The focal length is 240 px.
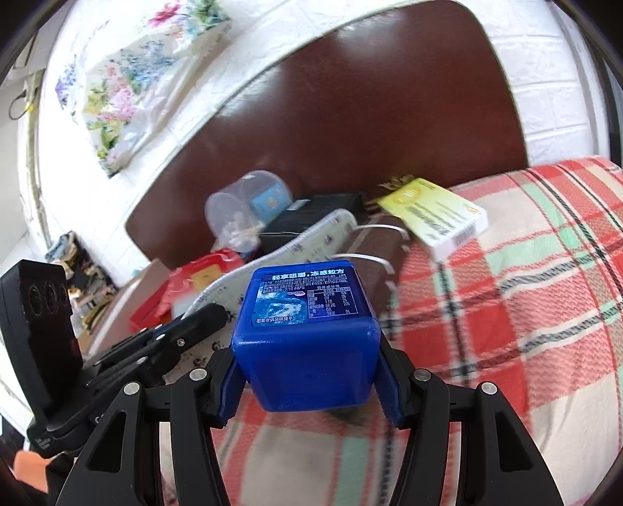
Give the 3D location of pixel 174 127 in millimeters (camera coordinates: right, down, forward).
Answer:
(-237, -243, 320)

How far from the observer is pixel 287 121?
262mm

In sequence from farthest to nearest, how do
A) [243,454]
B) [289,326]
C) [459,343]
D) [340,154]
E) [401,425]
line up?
1. [340,154]
2. [243,454]
3. [459,343]
4. [289,326]
5. [401,425]

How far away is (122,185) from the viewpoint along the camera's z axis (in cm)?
43.4

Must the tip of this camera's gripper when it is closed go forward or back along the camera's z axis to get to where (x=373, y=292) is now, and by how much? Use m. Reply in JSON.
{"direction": "forward", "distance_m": 0.040}

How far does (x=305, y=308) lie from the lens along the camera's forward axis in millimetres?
89

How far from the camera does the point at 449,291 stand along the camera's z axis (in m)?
0.161

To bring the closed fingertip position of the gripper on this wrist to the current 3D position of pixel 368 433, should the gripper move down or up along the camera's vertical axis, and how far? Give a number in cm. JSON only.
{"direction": "down", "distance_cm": 7.2}

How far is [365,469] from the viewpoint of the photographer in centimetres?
10.7

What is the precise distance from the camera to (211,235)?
443mm

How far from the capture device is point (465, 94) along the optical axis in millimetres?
173

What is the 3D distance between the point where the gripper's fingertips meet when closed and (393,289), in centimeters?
9.1

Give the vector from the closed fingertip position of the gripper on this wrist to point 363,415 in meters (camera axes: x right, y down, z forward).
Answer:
(0.035, 0.064, 0.007)

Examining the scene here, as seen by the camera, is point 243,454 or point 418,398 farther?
point 243,454

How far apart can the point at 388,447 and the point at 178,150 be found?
494mm

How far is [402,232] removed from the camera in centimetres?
19.6

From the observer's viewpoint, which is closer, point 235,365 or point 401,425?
point 401,425

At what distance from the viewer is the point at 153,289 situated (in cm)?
39.5

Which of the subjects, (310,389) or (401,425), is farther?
(310,389)

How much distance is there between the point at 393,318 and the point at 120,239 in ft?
2.619

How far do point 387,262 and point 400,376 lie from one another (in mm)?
117

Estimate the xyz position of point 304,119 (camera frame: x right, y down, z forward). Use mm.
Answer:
(-6, -180, 256)

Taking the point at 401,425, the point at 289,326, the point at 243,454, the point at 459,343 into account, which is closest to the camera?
the point at 401,425

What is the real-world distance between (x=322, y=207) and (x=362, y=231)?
80mm

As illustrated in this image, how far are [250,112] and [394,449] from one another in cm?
37.3

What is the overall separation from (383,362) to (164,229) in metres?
0.544

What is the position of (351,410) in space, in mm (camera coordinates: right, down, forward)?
(29, 100, 144)
